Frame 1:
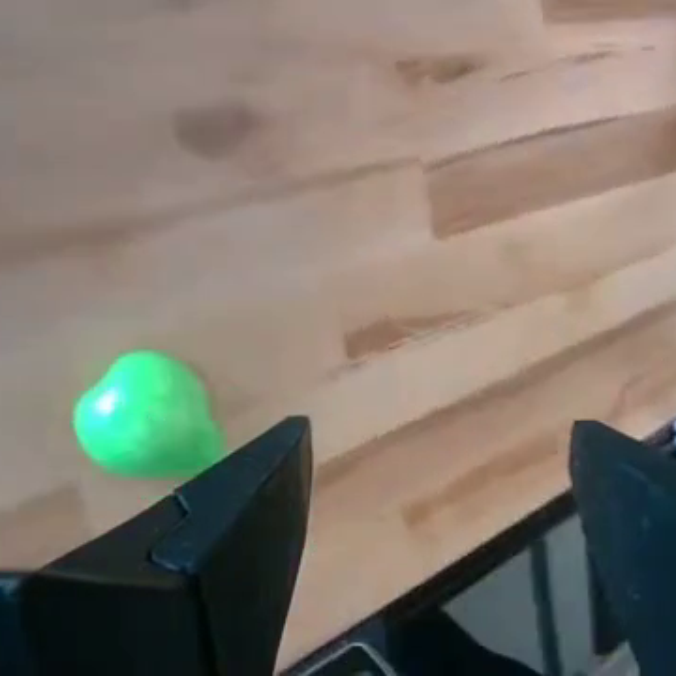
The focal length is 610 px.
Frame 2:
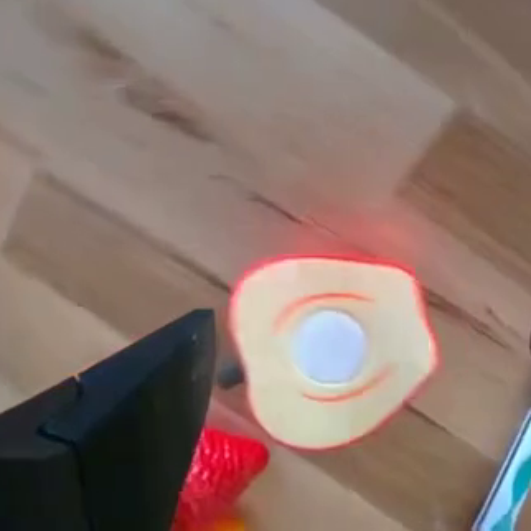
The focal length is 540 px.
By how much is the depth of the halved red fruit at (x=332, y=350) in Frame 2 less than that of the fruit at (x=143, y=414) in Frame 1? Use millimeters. 83 millimeters.
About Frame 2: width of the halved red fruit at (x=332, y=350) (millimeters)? Approx. 50 millimeters.
